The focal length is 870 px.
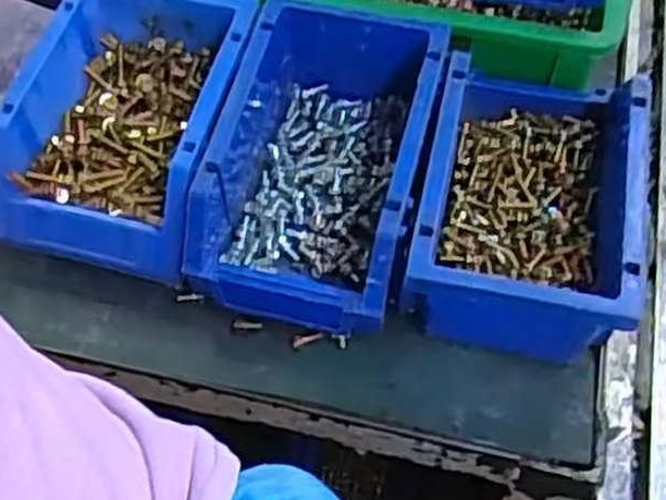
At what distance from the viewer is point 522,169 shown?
483 mm

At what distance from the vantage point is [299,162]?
49.9 centimetres

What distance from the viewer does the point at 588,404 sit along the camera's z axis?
430 millimetres

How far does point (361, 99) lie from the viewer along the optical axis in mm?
517

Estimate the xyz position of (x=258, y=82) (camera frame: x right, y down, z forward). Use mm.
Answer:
(-45, -99, 512)

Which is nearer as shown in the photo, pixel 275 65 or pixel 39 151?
pixel 39 151

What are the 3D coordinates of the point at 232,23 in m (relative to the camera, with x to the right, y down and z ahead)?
(-0.055, -0.123, 0.469)

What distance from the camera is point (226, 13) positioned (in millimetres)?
481

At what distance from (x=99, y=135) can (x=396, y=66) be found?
171 mm

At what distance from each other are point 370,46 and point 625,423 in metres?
0.242

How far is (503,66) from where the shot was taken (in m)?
0.494

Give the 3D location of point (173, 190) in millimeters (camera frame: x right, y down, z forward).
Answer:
(-79, -29, 422)

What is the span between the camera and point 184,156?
1.375 feet

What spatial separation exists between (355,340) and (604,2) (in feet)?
0.719

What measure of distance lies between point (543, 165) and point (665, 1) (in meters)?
0.218

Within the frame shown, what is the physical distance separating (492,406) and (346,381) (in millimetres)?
73

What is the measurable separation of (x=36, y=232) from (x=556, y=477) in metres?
0.286

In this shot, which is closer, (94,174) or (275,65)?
(94,174)

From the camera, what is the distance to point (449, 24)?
0.475m

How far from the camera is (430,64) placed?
45.2 centimetres
